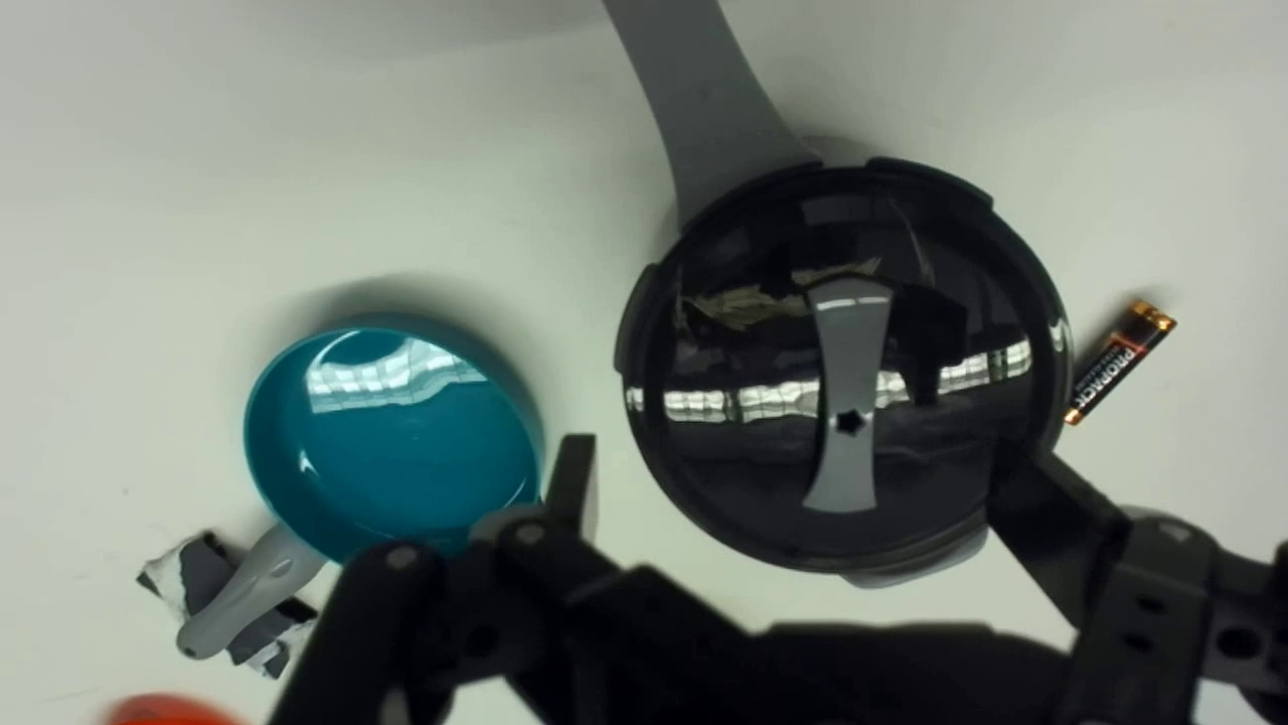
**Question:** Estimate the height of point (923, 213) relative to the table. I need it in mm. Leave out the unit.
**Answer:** 80

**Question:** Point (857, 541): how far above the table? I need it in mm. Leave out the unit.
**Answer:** 92

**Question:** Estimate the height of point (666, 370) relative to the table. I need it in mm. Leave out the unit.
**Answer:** 91

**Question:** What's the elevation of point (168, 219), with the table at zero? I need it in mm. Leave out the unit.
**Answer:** 0

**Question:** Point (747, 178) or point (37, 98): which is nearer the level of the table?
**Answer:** point (37, 98)

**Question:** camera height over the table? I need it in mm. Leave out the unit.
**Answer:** 259

